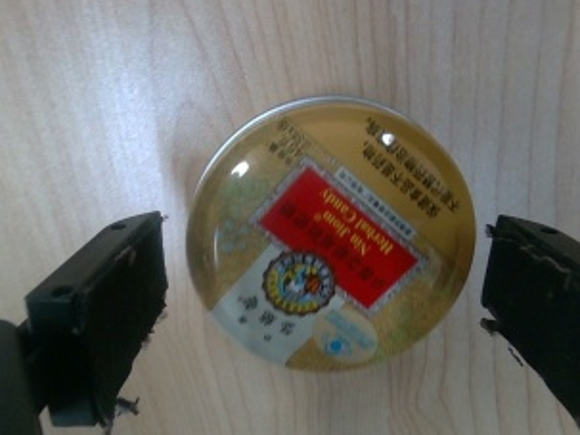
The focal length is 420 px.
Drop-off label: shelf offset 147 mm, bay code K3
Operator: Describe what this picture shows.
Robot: A round, mostly gold tin of Nin Jiom Herbal Candy lies on a light wood-grain surface between two black gripper fingers.
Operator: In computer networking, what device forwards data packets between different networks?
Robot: A router
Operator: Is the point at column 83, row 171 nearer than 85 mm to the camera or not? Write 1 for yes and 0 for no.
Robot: 0
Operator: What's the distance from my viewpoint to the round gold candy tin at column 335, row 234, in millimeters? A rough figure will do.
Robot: about 98 mm
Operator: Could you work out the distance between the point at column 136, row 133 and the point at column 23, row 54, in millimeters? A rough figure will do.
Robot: about 33 mm
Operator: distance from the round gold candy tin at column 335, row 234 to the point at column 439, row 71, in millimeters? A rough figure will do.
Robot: about 50 mm
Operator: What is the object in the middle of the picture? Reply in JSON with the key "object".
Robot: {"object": "candy tin"}
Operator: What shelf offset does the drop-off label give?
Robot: 147 mm
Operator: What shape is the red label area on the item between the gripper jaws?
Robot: The red area is a rectangle.
